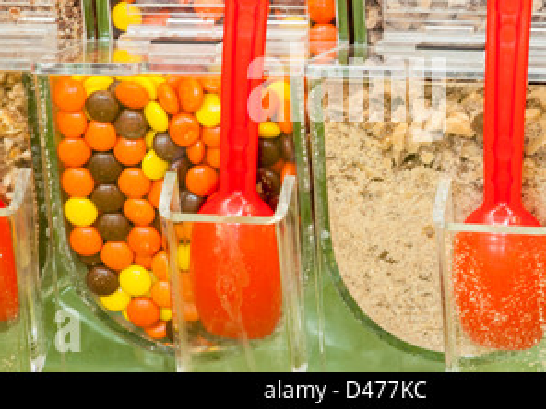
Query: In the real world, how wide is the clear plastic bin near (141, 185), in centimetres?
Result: About 11.7 cm.
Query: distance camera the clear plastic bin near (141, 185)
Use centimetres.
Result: About 75.0 cm.
